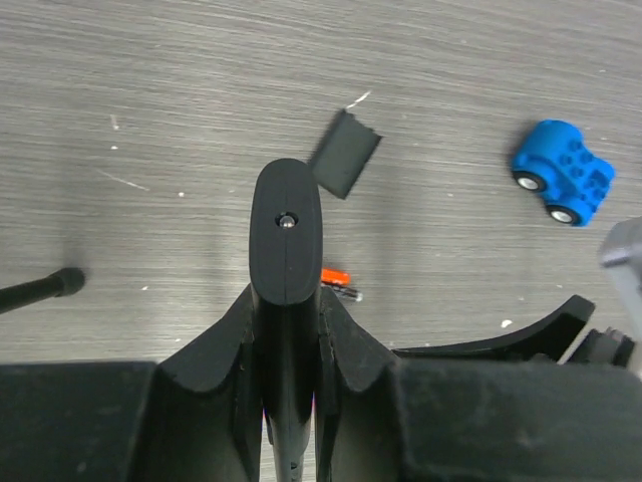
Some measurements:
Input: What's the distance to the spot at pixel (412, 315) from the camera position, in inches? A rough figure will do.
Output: 15 in
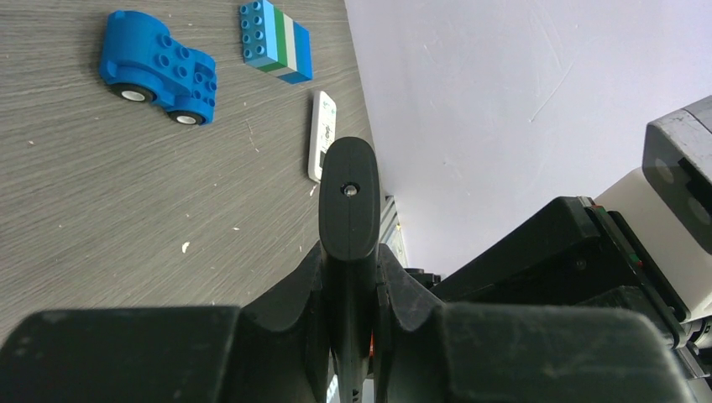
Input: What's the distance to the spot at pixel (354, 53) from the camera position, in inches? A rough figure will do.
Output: 28 in
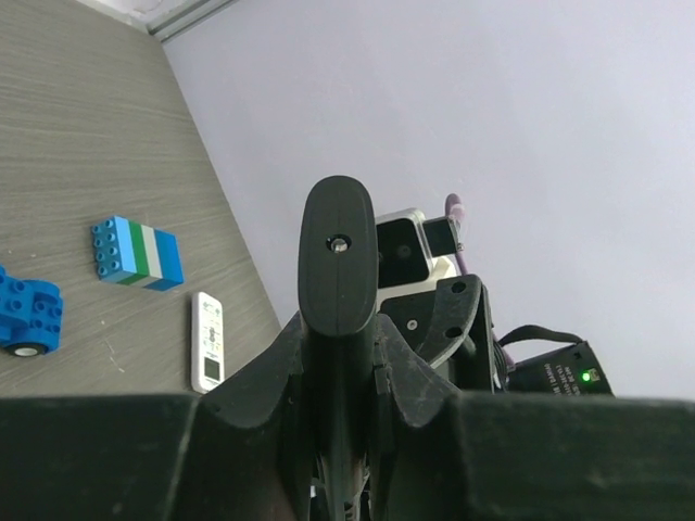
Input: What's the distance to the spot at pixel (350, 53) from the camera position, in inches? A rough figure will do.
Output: 31 in
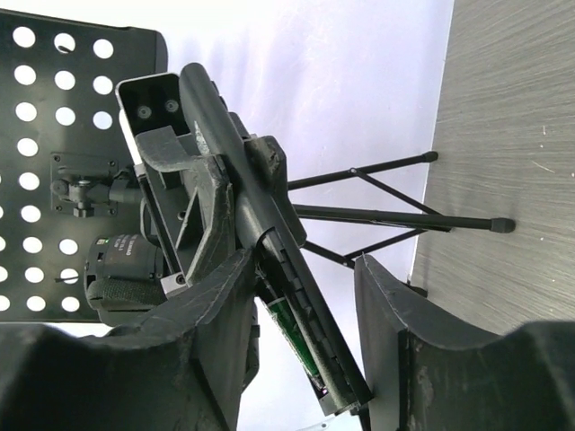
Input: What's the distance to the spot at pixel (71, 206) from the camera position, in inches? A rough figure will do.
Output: 21 in
